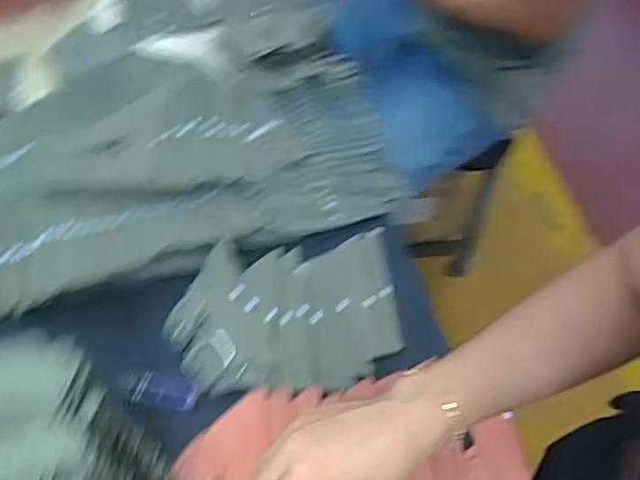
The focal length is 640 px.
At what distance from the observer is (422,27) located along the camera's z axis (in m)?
1.132

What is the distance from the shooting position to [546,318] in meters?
0.437

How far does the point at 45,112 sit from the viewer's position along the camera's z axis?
91.2cm

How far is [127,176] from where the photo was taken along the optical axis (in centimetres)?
73.9

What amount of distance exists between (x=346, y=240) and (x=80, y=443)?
16.72 inches

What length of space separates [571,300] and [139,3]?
842mm

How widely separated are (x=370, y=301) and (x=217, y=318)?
168 millimetres

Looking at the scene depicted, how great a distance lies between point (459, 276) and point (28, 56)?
1.115 metres

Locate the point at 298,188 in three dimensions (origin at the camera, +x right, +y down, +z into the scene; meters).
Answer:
(-0.027, -0.060, 0.778)

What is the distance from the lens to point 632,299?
435 millimetres

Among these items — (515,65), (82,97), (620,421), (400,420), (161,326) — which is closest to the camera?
(400,420)

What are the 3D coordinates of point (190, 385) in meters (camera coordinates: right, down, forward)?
(-0.135, 0.152, 0.641)

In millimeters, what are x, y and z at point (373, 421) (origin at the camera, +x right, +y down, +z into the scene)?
(34, 116, 394)

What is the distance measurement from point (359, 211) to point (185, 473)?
362 millimetres

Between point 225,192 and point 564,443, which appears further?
point 225,192

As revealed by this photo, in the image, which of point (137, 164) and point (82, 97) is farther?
point (82, 97)

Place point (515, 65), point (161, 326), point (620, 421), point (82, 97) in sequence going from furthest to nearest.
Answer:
1. point (515, 65)
2. point (82, 97)
3. point (161, 326)
4. point (620, 421)

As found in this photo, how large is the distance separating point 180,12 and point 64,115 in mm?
247

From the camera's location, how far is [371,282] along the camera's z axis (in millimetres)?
706

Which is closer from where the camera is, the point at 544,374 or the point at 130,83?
the point at 544,374

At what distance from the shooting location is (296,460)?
38.3cm

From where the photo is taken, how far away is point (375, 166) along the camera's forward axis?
0.816 meters

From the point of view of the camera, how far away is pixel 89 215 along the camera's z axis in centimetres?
75.3
